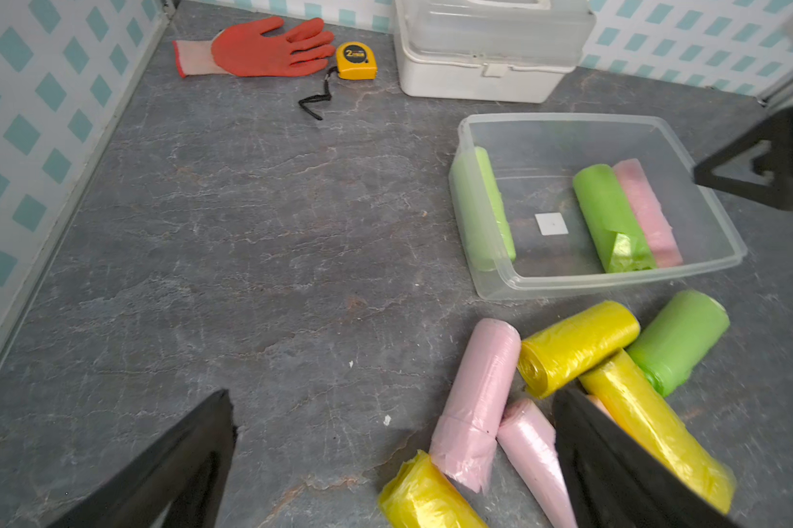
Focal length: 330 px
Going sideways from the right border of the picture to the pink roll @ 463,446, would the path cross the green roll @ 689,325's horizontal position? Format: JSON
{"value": "yes"}

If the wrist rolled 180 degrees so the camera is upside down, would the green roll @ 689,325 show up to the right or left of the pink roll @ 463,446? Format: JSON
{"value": "left"}

